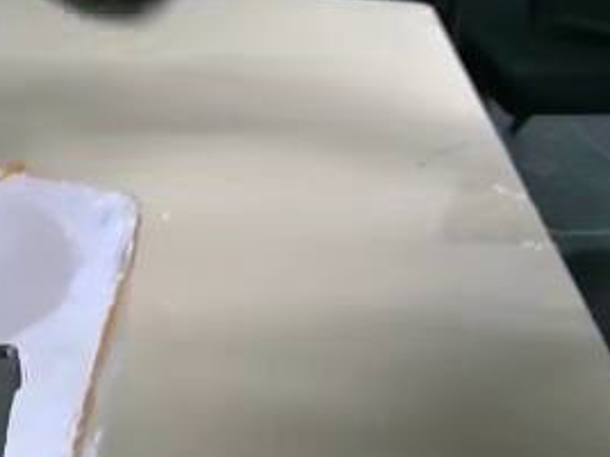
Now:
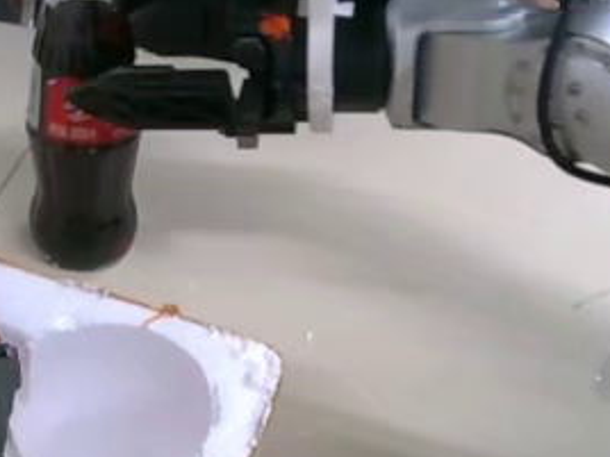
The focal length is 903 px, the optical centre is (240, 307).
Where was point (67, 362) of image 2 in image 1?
out of view
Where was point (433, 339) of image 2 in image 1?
[286, 206]
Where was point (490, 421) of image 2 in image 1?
[350, 273]
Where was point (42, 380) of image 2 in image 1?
out of view
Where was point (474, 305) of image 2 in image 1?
[322, 172]
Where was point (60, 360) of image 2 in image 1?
out of view
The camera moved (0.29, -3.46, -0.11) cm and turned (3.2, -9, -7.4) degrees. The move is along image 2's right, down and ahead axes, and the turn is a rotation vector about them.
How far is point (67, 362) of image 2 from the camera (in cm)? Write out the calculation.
Match in image 1: out of view, so can't triangulate
Depth ≈ 29.0 cm
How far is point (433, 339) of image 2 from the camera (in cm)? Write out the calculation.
Match in image 1: (286, 206)
Lens distortion: small
With the camera's turn undone = (286, 206) rotated by (-3.2, 9, 7.4) degrees = (439, 271)
Shift in y = 271 − 339 = -68 px
Pixels from centre = 271 − 307 = -36 px
Depth = (focal length × move down − pixels from centre × move ahead) / shift = (903 × (-3.46) − (-36) × (-0.11)) / (-68) = (-3124.38 − 3.96) / (-68) = -3128.34 / (-68) = 46.0 cm
